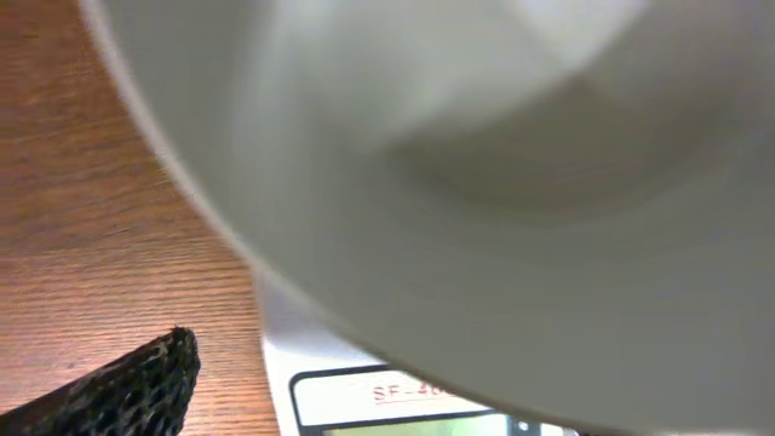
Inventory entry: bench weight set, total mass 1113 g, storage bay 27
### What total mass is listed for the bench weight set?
The listed total mass is 1113 g.

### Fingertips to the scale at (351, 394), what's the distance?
1 inch

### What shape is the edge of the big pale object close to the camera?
Curved, like part of a circle

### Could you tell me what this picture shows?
A blurry, pale, rounded dish-like object close to the camera covers much of a white digital scale on a brown wood-grain surface, with a black textured gripper tip at the lower left.

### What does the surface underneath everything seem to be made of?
It seems to be made of wood, with a visible brown grain.

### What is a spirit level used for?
It is used to check whether a surface is perfectly horizontal or vertical.

